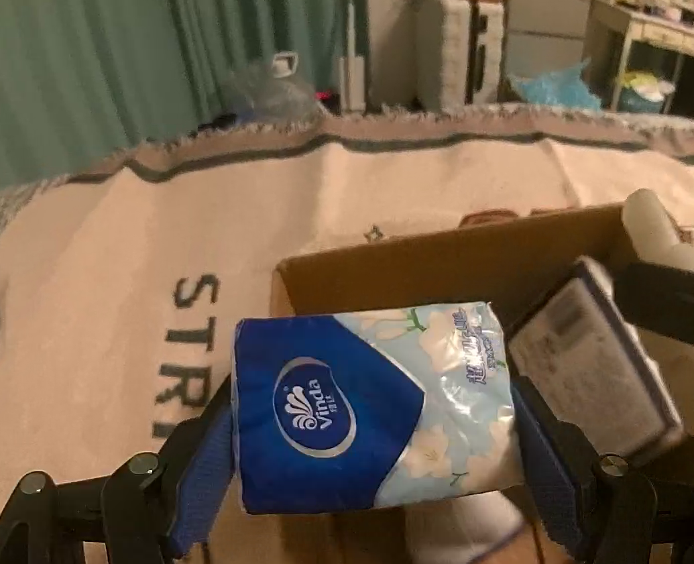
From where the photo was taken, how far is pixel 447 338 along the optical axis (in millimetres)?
98

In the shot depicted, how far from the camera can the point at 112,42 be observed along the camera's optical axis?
41.28 inches

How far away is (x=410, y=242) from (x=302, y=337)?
0.118 metres

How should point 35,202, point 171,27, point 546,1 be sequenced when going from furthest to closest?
point 171,27
point 546,1
point 35,202

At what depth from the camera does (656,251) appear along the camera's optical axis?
112 mm

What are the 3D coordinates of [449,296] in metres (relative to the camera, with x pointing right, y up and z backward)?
(0.059, -0.009, -0.235)

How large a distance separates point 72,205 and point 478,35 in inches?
60.56

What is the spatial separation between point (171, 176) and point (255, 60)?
170.6 cm

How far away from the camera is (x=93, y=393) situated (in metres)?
0.257

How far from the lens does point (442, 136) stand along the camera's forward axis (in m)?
0.419

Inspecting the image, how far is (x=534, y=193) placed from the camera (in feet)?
1.164

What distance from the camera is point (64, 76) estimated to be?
0.840 metres

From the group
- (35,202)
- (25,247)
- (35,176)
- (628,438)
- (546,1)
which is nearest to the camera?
(628,438)

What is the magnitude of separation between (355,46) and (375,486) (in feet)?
6.616

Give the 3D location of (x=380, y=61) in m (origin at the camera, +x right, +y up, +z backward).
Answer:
(0.150, 1.072, -1.807)

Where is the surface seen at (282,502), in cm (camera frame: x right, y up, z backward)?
(-1.5, -4.8, -8.1)

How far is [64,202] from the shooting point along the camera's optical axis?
375mm

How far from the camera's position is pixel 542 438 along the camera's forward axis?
79 millimetres

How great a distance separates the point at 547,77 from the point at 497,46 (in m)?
0.249

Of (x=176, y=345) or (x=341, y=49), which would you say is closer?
(x=176, y=345)

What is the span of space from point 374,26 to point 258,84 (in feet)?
2.222

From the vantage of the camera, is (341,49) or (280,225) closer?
(280,225)
